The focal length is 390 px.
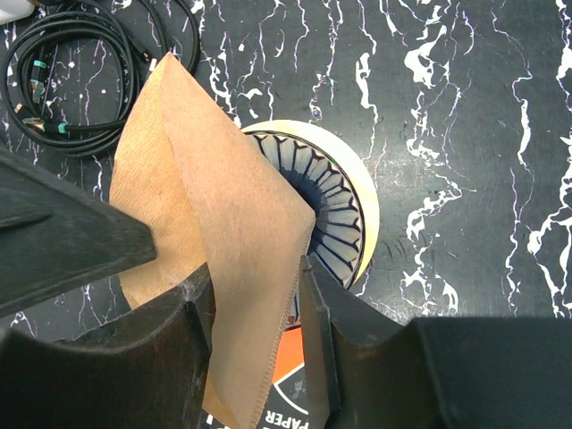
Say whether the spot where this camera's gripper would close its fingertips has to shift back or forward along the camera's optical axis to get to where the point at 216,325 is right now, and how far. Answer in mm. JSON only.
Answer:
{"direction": "back", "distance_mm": 21}

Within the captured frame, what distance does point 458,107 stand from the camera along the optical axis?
14.23 inches

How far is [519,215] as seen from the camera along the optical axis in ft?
1.165

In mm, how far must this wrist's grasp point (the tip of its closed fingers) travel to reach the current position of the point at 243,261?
12

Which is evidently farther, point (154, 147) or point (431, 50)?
point (431, 50)

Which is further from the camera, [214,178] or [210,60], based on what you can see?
[210,60]

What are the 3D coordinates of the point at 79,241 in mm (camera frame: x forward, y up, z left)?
(118, -8, 64)

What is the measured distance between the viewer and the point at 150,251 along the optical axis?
5.24 inches

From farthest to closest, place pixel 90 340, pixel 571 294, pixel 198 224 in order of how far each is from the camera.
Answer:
1. pixel 571 294
2. pixel 198 224
3. pixel 90 340

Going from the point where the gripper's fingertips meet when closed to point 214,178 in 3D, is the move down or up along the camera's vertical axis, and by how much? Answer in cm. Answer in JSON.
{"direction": "up", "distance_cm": 3.1}

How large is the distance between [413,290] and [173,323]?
1.068ft

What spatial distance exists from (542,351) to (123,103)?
17.23 inches

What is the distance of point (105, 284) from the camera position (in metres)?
0.413

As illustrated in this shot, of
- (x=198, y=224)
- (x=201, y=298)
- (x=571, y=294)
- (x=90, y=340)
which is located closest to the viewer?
(x=90, y=340)

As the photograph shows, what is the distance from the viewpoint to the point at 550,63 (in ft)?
1.149

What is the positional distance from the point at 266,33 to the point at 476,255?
0.965 feet

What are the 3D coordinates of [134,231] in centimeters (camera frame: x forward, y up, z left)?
(12.9, -0.6, 5.1)

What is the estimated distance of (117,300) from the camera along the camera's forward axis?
0.410 m

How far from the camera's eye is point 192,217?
13.6 cm

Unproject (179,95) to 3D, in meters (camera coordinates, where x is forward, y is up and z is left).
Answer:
(0.136, 0.042, 0.038)

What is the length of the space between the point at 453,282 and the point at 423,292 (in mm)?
29

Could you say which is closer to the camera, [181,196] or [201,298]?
[201,298]

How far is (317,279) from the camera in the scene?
114 mm

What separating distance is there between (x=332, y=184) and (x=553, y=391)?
203mm

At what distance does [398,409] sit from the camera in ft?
0.145

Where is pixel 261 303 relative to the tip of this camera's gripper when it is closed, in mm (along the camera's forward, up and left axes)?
(1, -15, 0)

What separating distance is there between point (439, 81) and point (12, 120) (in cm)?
42.4
